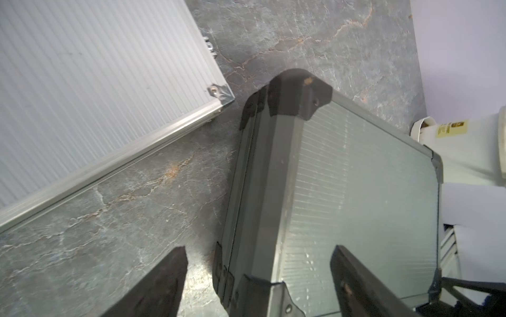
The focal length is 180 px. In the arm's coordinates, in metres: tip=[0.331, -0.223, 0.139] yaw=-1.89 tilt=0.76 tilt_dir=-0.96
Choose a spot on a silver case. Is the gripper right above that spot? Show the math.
Silver case: pixel (82, 82)
Going straight down, the gripper lands at: (202, 215)
Gap right in the image: about -0.093 m
Gap up in the image: about 0.096 m
Image right, in the arm's axes = (cos(yaw), sin(yaw)) = (cos(-1.89), sin(-1.89)) = (-0.314, -0.949)
Image up, in the arm's axes = (-sin(yaw), cos(yaw)) = (0.949, -0.314)
Move = gap right * image right + gap up * image up = -0.093 * (-0.314, -0.949) + 0.096 * (0.949, -0.314) = (0.120, 0.058) m
Target = tip + move = (0.331, -0.223) + (0.120, 0.058) = (0.451, -0.165) m
Length of the move = sqrt(0.120^2 + 0.058^2) = 0.133 m
Lined up (within 0.02 m)? 0.133 >= 0.02, so no
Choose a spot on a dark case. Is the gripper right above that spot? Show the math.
Dark case: pixel (356, 178)
Going straight down, the gripper lands at: (202, 215)
Gap right in the image: about 0.126 m
Gap up in the image: about 0.040 m
Image right, in the arm's axes = (cos(yaw), sin(yaw)) = (cos(-1.89), sin(-1.89)) = (-0.314, -0.949)
Image up, in the arm's axes = (-sin(yaw), cos(yaw)) = (0.949, -0.314)
Move = gap right * image right + gap up * image up = 0.126 * (-0.314, -0.949) + 0.040 * (0.949, -0.314) = (-0.002, -0.132) m
Target = tip + move = (0.331, -0.223) + (-0.002, -0.132) = (0.329, -0.355) m
Length of the move = sqrt((-0.002)^2 + (-0.132)^2) = 0.132 m
Lined up (within 0.02 m)? 0.132 >= 0.02, so no
